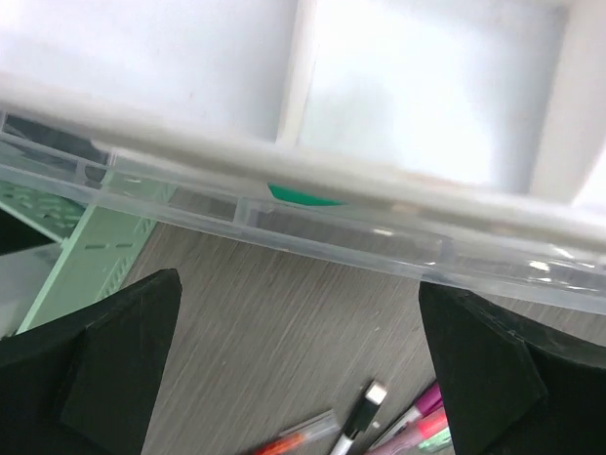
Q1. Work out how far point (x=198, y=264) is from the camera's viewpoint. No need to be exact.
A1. Around 0.32m

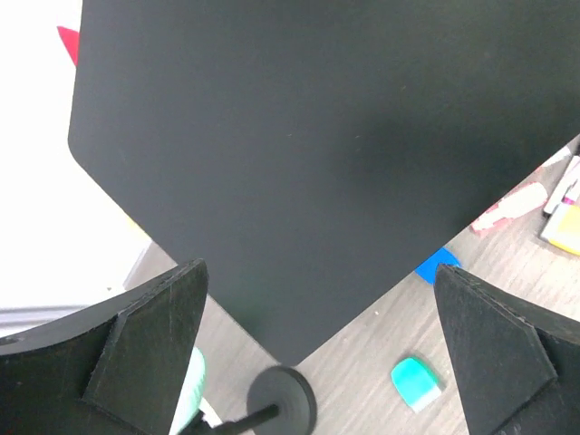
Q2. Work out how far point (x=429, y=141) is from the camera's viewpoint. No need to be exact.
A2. Around 0.14m

